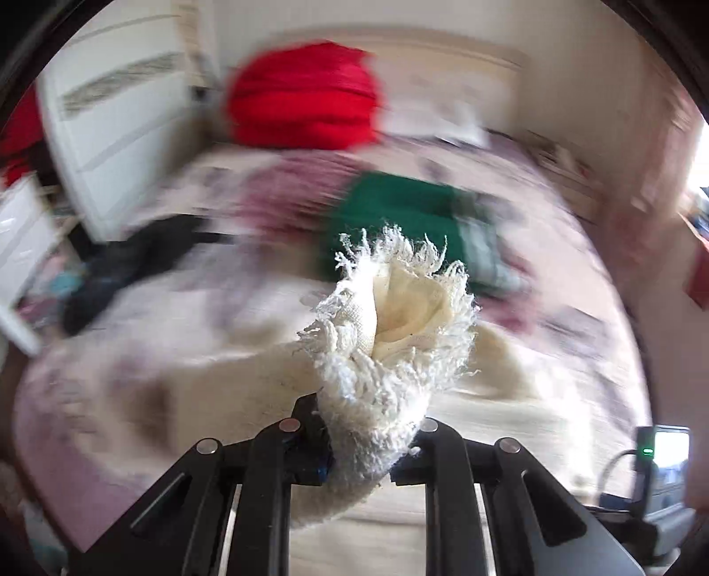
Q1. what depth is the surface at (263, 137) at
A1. approx. 82.1 centimetres

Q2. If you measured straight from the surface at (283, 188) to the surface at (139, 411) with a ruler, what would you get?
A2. approx. 60.8 centimetres

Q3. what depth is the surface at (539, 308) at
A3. approx. 40.4 centimetres

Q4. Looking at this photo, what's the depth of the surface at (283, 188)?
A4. approx. 66.1 centimetres

